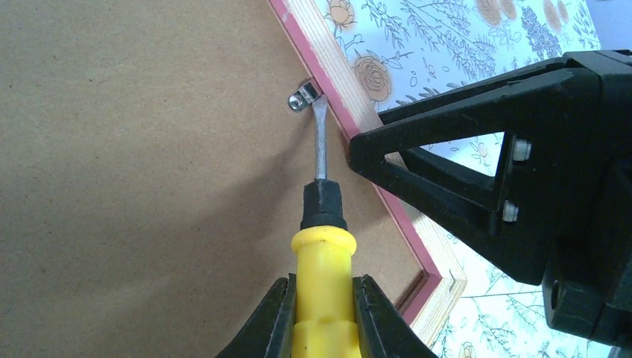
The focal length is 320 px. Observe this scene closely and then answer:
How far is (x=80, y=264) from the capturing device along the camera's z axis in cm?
9.0

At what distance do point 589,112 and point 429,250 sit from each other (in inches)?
3.82

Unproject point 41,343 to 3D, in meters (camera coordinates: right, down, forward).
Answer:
(-0.072, 0.043, 0.083)

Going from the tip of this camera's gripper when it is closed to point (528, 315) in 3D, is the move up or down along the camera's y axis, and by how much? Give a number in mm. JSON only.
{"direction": "down", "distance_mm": 59}

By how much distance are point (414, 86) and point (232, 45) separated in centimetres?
11.4

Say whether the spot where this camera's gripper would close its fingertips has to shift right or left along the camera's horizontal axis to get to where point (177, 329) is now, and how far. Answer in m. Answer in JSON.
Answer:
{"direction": "left", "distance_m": 0.046}

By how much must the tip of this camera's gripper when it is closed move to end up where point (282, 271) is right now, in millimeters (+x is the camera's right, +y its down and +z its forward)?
(-15, 1, 27)

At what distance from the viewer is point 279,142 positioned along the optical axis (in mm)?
130

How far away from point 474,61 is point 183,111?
0.219 metres

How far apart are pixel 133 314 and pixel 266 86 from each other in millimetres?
92

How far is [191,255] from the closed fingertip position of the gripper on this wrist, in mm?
45

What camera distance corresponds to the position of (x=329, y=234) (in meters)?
0.089

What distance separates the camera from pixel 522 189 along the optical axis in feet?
0.312

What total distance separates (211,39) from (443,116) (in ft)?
0.294

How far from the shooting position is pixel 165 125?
0.355 feet

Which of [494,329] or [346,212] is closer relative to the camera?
[346,212]

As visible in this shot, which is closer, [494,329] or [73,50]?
[73,50]

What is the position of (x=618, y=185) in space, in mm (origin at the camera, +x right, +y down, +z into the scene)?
(72, 2, 77)

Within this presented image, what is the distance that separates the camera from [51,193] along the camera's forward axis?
89 mm

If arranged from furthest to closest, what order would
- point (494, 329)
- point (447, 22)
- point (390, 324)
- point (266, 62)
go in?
point (447, 22), point (494, 329), point (266, 62), point (390, 324)

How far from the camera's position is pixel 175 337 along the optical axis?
0.099 metres

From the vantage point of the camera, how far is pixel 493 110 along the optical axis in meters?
0.094

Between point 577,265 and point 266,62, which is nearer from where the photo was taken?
point 577,265

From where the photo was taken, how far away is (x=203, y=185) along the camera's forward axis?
0.366 ft

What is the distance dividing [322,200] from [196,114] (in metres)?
0.056

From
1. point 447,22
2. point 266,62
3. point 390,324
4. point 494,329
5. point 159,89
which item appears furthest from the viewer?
point 447,22

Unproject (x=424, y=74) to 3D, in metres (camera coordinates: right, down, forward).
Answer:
(0.068, -0.065, 0.203)
